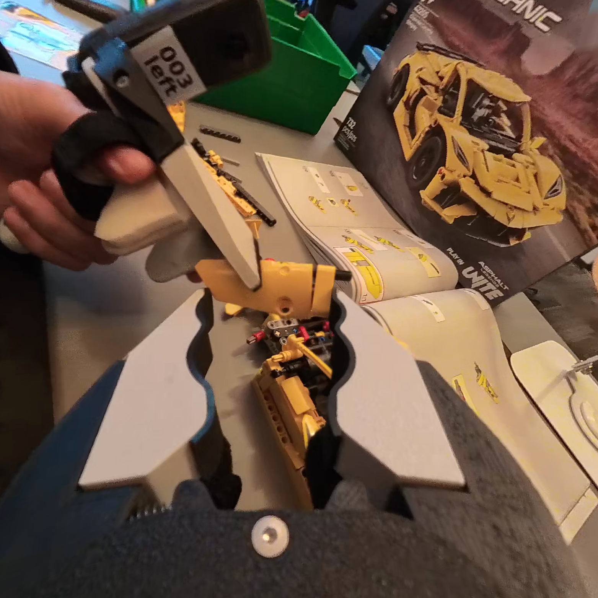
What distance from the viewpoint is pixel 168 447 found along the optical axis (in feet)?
0.205

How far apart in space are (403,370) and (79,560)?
81mm

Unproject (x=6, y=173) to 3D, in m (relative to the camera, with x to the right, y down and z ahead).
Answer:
(-0.164, -0.069, 0.165)

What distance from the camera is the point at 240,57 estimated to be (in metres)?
0.199

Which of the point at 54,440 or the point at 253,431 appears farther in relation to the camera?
the point at 253,431

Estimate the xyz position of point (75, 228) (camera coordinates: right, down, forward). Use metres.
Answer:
(-0.124, -0.038, 0.165)

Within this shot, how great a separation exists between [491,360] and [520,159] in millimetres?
237

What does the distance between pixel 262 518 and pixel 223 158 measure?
1.343ft

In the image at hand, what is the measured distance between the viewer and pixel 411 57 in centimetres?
46.6

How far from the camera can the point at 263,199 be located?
0.383m

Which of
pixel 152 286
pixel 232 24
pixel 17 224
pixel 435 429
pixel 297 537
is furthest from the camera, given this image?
pixel 152 286

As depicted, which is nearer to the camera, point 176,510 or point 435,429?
point 176,510

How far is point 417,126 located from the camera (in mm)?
472

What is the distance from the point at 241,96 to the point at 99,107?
1.144 feet

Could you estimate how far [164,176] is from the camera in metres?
0.140

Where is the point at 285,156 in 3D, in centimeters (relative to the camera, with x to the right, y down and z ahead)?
(-2.3, -20.6, 47.1)

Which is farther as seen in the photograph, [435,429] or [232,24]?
[232,24]

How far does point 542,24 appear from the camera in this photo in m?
0.372

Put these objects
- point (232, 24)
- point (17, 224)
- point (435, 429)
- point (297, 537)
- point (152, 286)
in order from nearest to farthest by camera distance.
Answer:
point (297, 537) → point (435, 429) → point (17, 224) → point (232, 24) → point (152, 286)

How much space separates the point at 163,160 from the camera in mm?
131

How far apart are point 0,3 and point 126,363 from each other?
0.571 m

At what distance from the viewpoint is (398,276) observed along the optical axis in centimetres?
35.5

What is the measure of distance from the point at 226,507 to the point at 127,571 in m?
0.157
